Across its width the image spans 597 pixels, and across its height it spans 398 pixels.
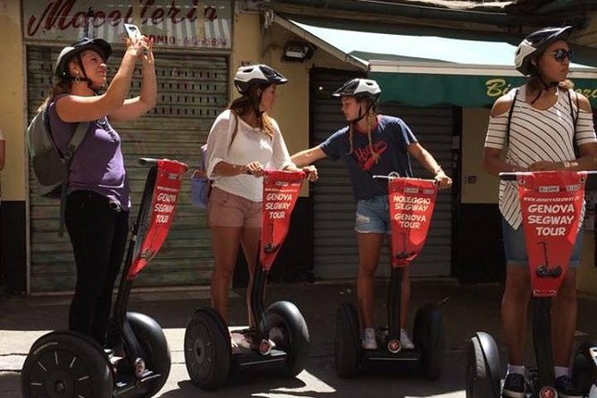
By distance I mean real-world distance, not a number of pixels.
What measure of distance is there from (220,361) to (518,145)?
2.13 m

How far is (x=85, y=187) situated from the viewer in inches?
141

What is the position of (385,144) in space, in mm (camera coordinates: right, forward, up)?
(585, 4773, 367)

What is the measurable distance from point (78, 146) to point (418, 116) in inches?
229

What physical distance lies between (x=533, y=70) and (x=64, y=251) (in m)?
5.43

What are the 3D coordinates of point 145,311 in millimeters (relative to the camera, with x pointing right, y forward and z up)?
(-1453, 6762, -1069)

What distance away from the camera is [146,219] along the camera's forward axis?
3840mm

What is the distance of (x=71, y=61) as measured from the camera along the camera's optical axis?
12.0 ft

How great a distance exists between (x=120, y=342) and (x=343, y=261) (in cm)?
493

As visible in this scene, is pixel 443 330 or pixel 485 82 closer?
pixel 443 330

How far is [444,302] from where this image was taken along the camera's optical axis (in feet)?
24.9

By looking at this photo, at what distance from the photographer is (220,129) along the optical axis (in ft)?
14.6

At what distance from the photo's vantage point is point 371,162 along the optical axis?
4.75 meters

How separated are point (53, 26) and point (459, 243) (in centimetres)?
527

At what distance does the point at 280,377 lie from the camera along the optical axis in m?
4.77

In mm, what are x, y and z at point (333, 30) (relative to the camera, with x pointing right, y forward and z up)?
(361, 7418, 1747)

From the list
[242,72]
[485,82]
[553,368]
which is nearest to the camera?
[553,368]

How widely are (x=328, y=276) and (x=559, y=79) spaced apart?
5.15m

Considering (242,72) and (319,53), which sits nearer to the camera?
(242,72)

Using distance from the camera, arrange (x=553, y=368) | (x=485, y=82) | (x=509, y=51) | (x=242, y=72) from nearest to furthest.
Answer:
(x=553, y=368) < (x=242, y=72) < (x=485, y=82) < (x=509, y=51)

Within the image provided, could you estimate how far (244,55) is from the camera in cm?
791

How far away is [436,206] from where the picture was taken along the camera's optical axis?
8.93 metres

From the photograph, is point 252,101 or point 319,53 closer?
point 252,101
